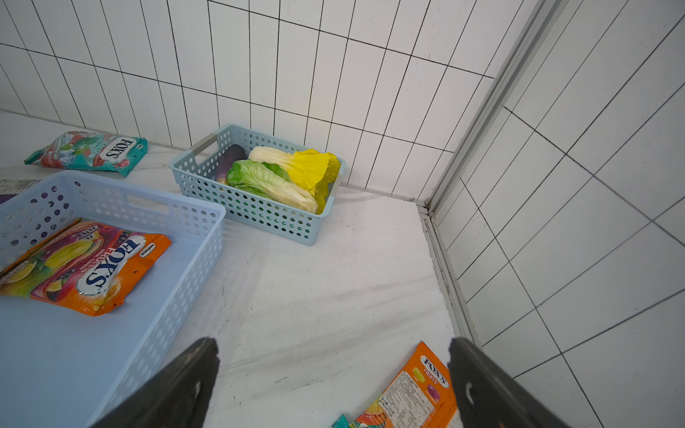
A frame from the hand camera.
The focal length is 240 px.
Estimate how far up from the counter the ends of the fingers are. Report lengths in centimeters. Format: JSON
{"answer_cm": 25.5}

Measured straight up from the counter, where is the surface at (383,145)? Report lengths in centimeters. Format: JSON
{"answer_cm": 11.2}

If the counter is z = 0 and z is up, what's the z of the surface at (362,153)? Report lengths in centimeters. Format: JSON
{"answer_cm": 7.9}

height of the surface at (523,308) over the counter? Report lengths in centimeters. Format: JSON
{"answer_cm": 7.0}

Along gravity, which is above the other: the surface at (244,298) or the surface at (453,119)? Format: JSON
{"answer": "surface at (453,119)"}

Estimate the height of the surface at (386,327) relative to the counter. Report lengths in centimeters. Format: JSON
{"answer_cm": 0.0}

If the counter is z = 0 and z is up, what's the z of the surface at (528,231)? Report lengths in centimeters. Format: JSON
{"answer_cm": 14.9}

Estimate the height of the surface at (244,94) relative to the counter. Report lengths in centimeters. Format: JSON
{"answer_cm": 14.3}

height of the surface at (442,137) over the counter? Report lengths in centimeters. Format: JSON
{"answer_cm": 16.4}

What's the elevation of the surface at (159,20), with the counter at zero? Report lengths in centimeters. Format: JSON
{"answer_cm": 23.9}

